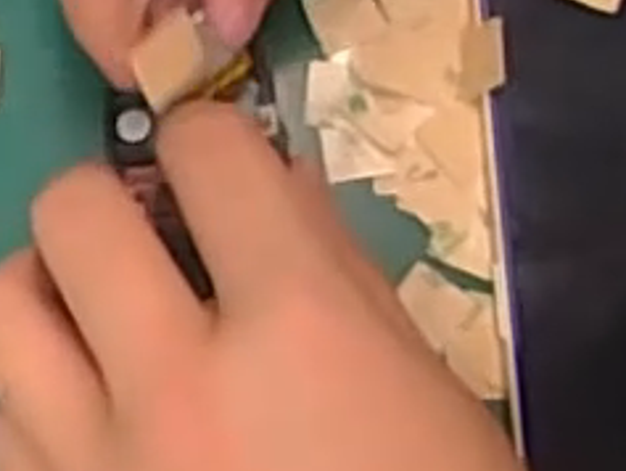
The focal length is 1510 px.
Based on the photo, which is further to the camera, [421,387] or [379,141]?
[379,141]

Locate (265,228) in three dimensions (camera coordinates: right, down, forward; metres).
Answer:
(-0.008, -0.001, 0.265)

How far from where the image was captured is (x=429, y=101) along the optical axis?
34.0cm

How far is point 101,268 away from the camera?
26.4 centimetres

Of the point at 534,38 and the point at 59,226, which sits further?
the point at 534,38

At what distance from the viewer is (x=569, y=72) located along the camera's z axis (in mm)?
335

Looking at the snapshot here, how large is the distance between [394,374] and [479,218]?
8.4 centimetres

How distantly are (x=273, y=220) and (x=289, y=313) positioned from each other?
0.063 ft

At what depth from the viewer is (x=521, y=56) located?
0.334 meters

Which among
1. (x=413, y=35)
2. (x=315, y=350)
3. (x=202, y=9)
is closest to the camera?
(x=315, y=350)

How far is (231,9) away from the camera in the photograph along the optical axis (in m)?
0.311

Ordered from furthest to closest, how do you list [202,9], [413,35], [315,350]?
[413,35], [202,9], [315,350]

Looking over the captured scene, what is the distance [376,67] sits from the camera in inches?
13.50

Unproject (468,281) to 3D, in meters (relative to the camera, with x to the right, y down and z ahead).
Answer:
(0.034, 0.010, 0.334)

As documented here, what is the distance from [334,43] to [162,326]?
0.109m

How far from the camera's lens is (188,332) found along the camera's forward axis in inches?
10.06

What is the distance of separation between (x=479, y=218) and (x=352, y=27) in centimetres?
5.2

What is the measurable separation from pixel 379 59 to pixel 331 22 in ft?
0.045

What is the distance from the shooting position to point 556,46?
33.6 centimetres

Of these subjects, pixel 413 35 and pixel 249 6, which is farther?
pixel 413 35

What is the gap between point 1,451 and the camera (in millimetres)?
285

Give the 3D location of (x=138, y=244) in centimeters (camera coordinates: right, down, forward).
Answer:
(-3.1, 0.2, 26.7)
